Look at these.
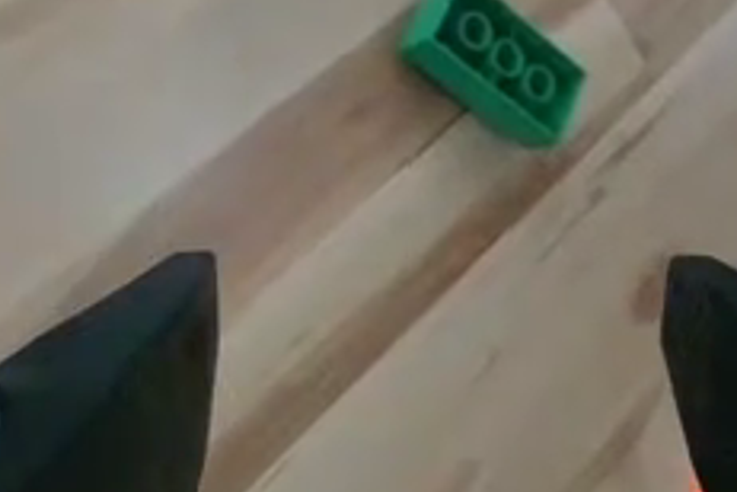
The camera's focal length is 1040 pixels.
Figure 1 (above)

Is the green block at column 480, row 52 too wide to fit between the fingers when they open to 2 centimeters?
Yes.

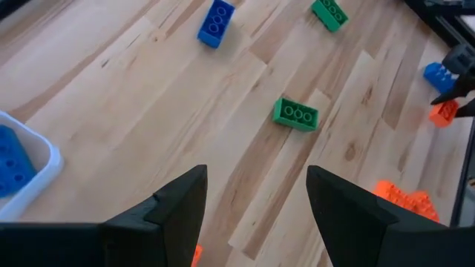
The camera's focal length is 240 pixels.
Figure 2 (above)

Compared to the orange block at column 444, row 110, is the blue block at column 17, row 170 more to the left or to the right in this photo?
Left.

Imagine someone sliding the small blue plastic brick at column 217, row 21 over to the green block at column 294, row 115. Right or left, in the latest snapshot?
Right.

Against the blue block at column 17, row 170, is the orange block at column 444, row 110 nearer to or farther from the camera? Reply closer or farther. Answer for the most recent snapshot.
Farther.

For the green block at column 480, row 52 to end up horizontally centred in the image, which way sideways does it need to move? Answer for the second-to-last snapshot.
Left.

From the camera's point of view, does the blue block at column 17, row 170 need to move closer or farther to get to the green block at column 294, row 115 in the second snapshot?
Farther.

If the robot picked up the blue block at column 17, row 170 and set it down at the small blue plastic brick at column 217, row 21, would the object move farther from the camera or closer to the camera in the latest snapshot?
Farther.

